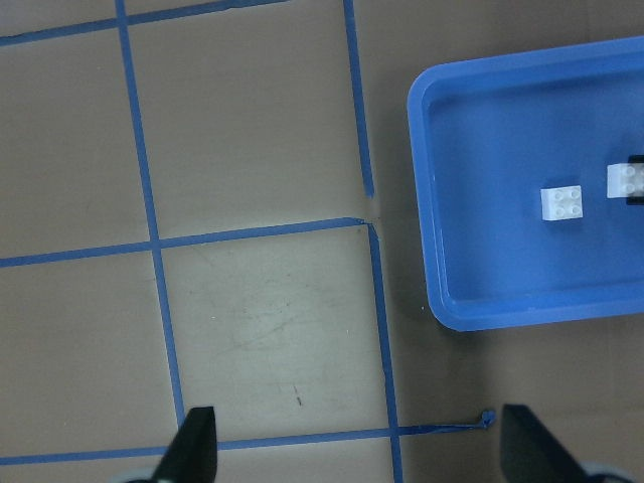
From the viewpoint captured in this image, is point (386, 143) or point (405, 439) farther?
point (405, 439)

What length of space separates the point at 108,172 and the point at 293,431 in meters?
0.357

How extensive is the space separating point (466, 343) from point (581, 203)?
18.6cm

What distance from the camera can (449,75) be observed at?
447 mm

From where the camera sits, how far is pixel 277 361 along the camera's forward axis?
1.718 ft

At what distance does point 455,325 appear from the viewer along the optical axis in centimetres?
47.2

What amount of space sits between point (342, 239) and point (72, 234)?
11.96 inches

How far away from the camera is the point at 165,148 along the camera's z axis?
0.508m

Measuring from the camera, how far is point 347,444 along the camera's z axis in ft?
1.731

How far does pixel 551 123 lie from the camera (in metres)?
0.477

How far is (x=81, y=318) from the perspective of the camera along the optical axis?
20.99 inches

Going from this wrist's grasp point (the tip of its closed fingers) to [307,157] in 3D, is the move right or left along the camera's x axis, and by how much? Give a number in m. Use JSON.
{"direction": "left", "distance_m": 0.032}

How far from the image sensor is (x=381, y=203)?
0.498 metres

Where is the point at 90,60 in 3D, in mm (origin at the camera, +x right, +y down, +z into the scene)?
(-256, -195, 503)

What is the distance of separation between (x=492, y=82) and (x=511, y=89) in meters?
0.024

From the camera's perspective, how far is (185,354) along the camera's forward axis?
53.0cm

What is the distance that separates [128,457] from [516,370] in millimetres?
457

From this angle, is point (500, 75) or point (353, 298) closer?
point (500, 75)

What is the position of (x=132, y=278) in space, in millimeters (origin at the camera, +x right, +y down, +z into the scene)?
(-219, 42, 525)

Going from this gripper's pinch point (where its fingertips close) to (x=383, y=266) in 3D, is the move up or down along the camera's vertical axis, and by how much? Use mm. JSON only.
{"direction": "up", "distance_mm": 31}

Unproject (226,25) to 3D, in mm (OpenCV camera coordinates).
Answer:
(-105, -227, 490)

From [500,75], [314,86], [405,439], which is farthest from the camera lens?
[405,439]

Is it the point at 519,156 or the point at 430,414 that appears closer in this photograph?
the point at 519,156

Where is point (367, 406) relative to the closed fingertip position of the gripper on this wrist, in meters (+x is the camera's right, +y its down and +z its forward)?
(0.034, 0.127, 0.361)

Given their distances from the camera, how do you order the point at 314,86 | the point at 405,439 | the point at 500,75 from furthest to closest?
the point at 405,439 > the point at 314,86 > the point at 500,75

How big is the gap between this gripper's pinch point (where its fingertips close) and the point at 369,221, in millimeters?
351

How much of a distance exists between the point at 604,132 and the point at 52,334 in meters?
0.643
